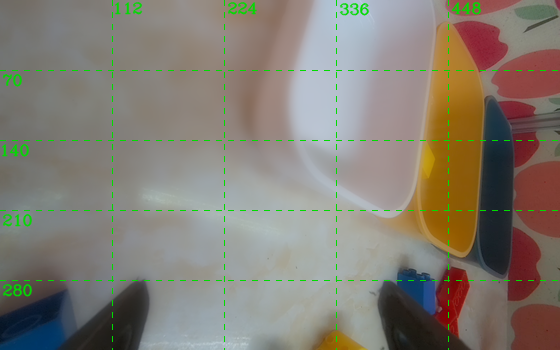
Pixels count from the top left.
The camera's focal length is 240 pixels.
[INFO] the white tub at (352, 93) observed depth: 11.0 inches
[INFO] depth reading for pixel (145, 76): 5.9 inches
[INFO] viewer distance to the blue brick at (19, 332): 4.0 inches
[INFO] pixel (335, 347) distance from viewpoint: 9.7 inches
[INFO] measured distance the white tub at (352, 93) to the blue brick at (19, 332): 12.0 inches
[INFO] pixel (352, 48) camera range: 10.9 inches
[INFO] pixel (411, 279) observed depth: 13.0 inches
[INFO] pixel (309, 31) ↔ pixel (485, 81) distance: 28.3 inches
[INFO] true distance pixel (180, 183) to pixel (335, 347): 8.1 inches
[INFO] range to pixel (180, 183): 6.5 inches
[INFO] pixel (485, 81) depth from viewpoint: 25.3 inches
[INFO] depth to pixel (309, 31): 5.8 inches
